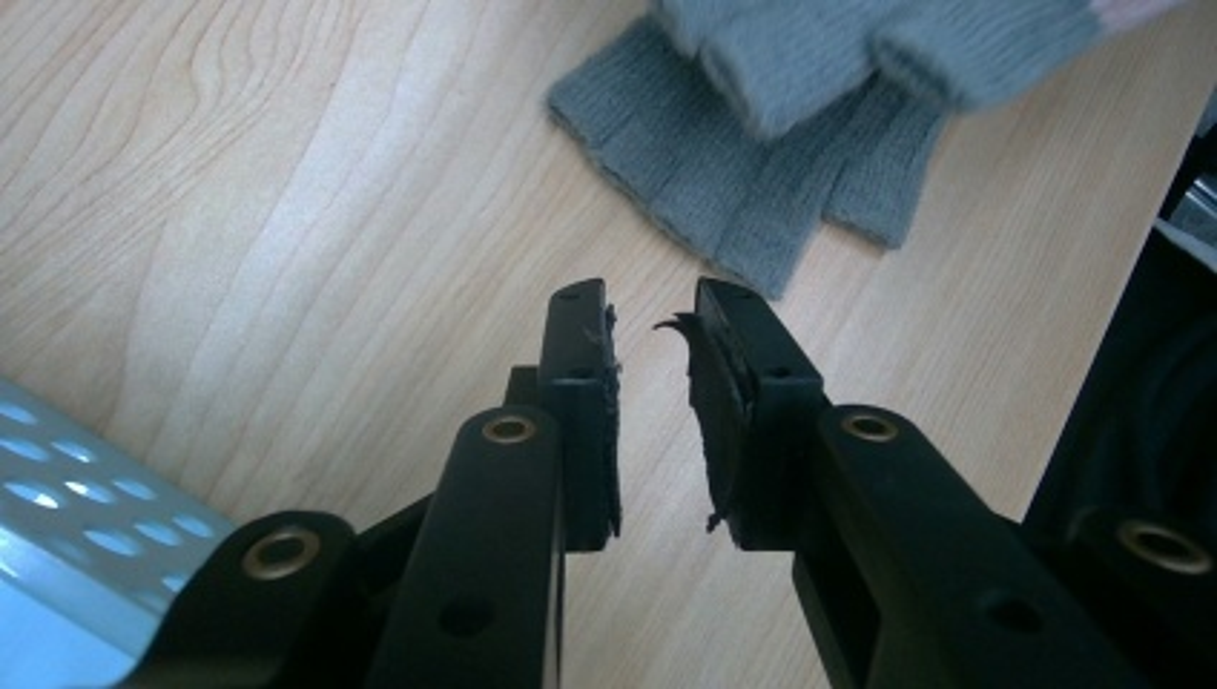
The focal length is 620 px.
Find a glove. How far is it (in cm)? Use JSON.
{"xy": [736, 193], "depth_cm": 19.3}
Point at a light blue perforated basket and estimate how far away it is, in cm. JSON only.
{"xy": [107, 538], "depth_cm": 10.6}
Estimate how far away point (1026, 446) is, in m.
0.199
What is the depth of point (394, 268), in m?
0.174
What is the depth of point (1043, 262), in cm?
21.3
